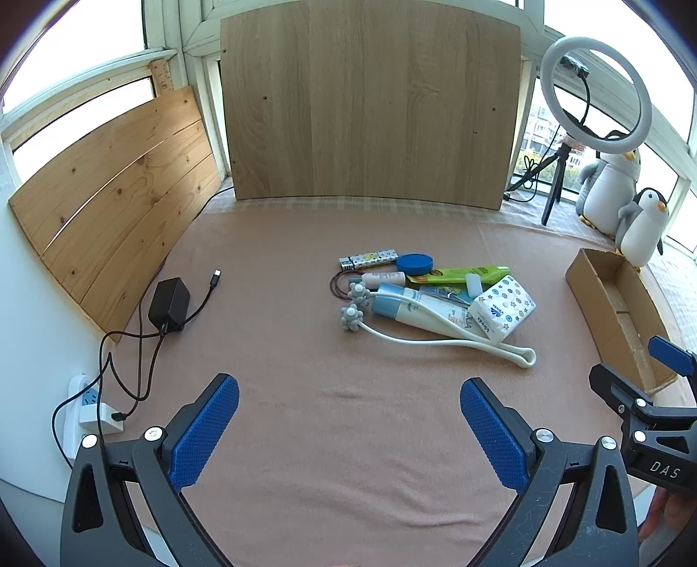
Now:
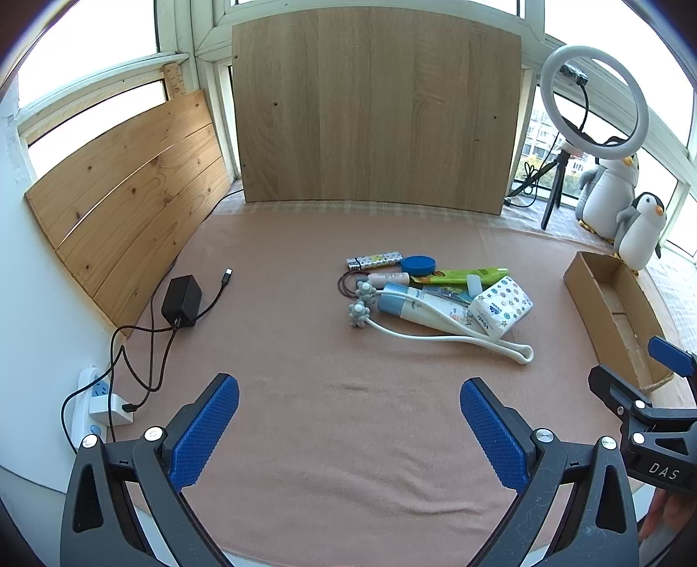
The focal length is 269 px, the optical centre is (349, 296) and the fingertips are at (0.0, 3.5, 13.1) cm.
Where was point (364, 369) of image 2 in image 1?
[359, 375]
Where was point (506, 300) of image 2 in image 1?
[508, 301]
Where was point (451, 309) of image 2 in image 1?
[450, 311]
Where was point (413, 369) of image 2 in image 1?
[410, 375]
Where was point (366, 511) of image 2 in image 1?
[361, 524]
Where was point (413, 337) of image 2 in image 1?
[410, 341]
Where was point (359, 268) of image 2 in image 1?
[352, 267]
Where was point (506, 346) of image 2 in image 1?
[508, 349]
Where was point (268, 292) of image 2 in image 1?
[258, 294]
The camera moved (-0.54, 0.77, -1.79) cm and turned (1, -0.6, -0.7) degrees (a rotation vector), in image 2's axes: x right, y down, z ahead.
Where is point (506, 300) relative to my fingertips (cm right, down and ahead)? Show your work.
Match in image 1: (508, 301)
Lens distortion: too large to triangulate
Depth ≈ 27.8 cm
Right of the camera ≈ 18.6 cm
Down from the camera ≈ 0.4 cm
Offset = (right, down, depth) - fingertips = (18.6, 0.4, 27.8) - (0.0, 3.5, 13.1) = (18.6, -3.1, 14.7) cm
Between the fingers? no
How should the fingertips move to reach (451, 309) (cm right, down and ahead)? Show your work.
Match in image 1: (450, 311)
Lens distortion: small
Corrected for the turn = (450, 311) rotated by (-1, 0.6, 0.7) degrees = (453, 317)
Shift in y = 317 - 309 = 8 px, too small to triangulate
Depth ≈ 30.8 cm
Right of the camera ≈ 12.4 cm
Down from the camera ≈ 1.6 cm
Offset = (right, down, depth) - fingertips = (12.4, 1.6, 30.8) - (0.0, 3.5, 13.1) = (12.4, -1.9, 17.7) cm
Between the fingers? no
